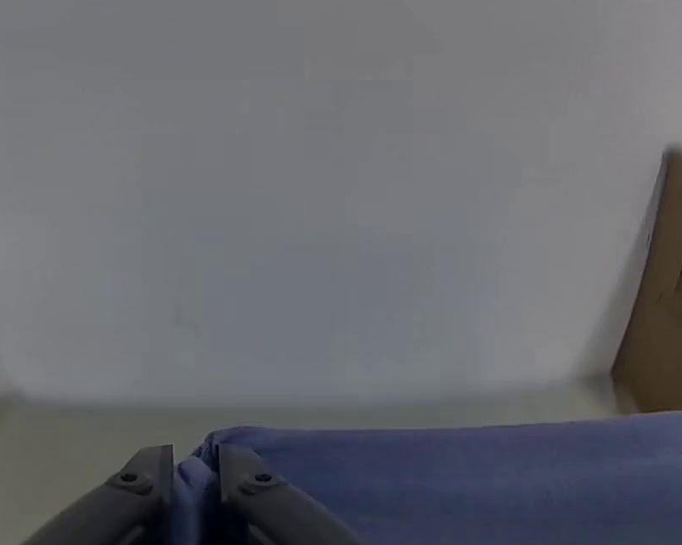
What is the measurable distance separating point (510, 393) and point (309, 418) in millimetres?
383

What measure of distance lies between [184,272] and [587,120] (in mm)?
723

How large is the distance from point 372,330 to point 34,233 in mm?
583

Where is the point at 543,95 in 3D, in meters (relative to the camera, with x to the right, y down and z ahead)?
(0.342, -0.271, 0.721)

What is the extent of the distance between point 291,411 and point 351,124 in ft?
1.53

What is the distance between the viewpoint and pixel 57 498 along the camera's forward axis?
0.54 metres

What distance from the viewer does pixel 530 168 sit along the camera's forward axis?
2.524 feet

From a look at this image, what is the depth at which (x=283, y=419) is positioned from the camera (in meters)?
0.77

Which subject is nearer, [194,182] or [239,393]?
[194,182]

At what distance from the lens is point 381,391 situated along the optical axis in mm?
859

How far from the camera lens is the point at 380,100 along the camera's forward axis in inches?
26.49

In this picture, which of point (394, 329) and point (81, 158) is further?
point (394, 329)

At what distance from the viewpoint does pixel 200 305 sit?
2.469 feet

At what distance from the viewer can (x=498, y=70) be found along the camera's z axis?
2.262 ft

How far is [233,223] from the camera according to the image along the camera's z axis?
70.7 cm

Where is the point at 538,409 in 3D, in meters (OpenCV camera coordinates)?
(0.370, 0.244, 0.833)

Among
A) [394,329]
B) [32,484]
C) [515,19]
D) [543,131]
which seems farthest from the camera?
[394,329]

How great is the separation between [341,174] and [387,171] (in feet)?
0.24

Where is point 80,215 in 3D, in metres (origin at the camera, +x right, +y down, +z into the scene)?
(-0.391, -0.087, 0.650)

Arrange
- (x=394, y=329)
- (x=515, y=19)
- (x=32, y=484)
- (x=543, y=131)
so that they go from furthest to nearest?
(x=394, y=329) → (x=543, y=131) → (x=515, y=19) → (x=32, y=484)

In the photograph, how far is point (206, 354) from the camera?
0.79m

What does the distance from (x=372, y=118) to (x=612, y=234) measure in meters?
0.54

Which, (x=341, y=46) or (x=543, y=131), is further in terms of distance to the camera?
(x=543, y=131)
